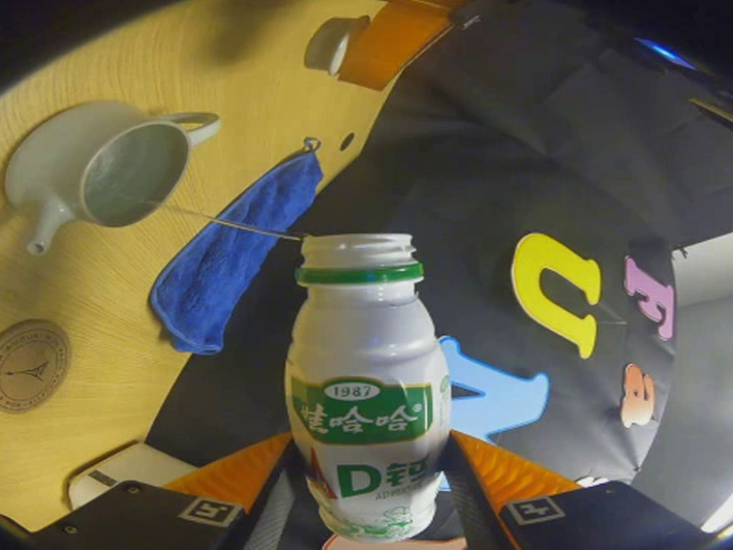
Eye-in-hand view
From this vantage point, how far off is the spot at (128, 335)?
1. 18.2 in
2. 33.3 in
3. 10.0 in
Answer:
3
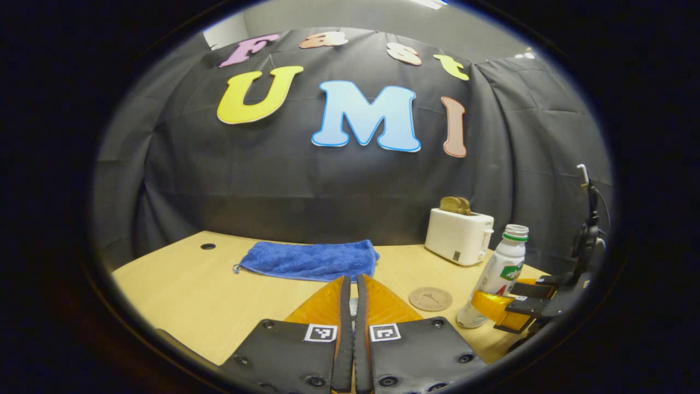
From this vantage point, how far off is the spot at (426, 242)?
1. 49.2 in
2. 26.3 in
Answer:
2
